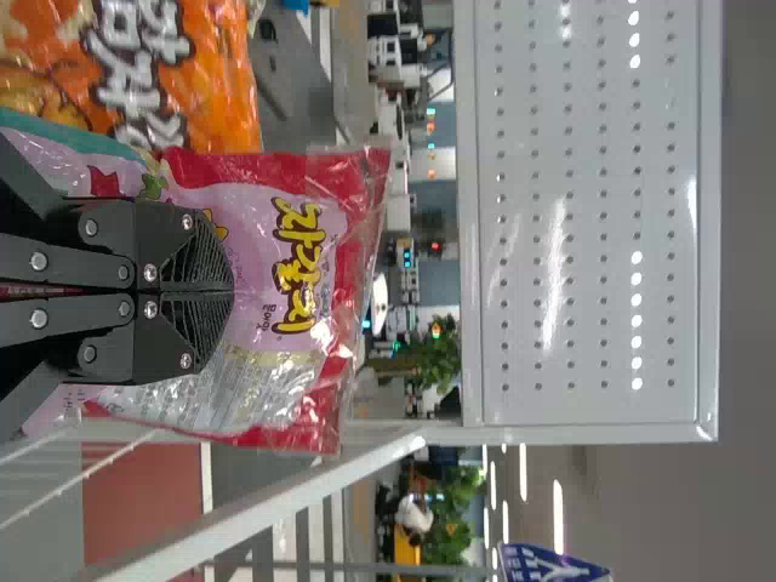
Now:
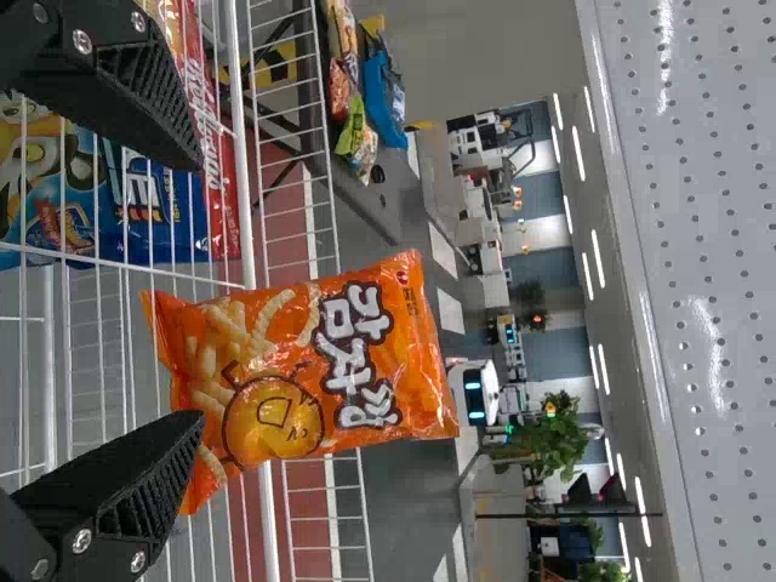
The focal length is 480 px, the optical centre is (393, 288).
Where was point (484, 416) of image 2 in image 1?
[370, 324]
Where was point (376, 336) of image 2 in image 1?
[168, 55]
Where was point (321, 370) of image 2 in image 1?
[88, 71]
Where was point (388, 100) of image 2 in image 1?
out of view
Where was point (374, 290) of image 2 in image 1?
[171, 3]
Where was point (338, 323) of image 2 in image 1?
[117, 24]
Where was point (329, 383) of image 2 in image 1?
[98, 90]
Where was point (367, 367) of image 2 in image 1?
[153, 87]
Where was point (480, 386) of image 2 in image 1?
[370, 297]
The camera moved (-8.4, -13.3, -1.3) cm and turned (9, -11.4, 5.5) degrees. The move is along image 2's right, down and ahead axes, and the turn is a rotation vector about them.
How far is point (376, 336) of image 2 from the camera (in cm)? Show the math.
In image 1: (168, 55)
Lens distortion: small
With the camera's turn undone = (168, 55) rotated by (-9, 11.4, -5.5) degrees = (270, 170)
Shift in y = 170 - 336 = -166 px
Pixels from centre = 170 - 288 = -118 px
Depth = (focal length × move down - pixels from centre × move ahead) / shift = (480 × (-13.3) - (-118) × (-1.3)) / (-166) = (-6384 - 153.4) / (-166) = -6537.4 / (-166) = 39.4 cm
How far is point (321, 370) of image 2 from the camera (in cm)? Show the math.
In image 1: (88, 71)
Lens distortion: small
With the camera's turn undone = (88, 71) rotated by (-9, 11.4, -5.5) degrees = (206, 194)
Shift in y = 194 - 370 = -176 px
Pixels from centre = 194 - 288 = -94 px
Depth = (focal length × move down - pixels from centre × move ahead) / shift = (480 × (-13.3) - (-94) × (-1.3)) / (-176) = (-6384 - 122.2) / (-176) = -6506.2 / (-176) = 37.0 cm
